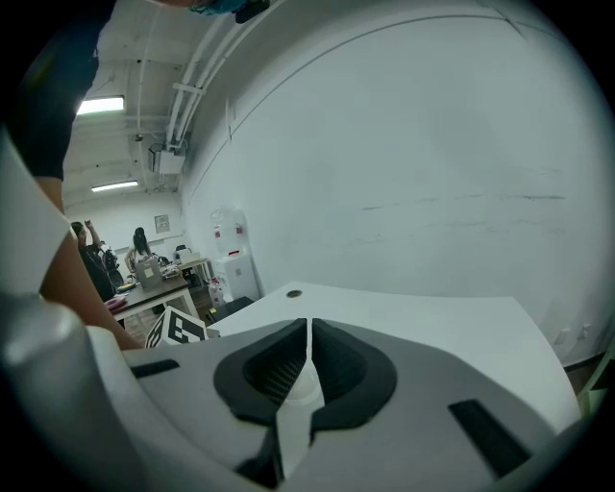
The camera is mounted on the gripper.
> am i right that the surface at x=386, y=136 is further from camera than the surface at x=310, y=250
Write 1 for yes and 0 for no.
0
> Distance, the surface at x=298, y=180 to the surface at x=417, y=164 (centimetres)? Use a full sentence.
The 3D distance between the surface at x=298, y=180 and the surface at x=417, y=164 comes to 62.8 cm.
> Given the surface at x=388, y=225 and the surface at x=298, y=180, return the one closer to the camera. Use a full sentence.
Of the surface at x=298, y=180 and the surface at x=388, y=225, the one nearer the lens is the surface at x=388, y=225.
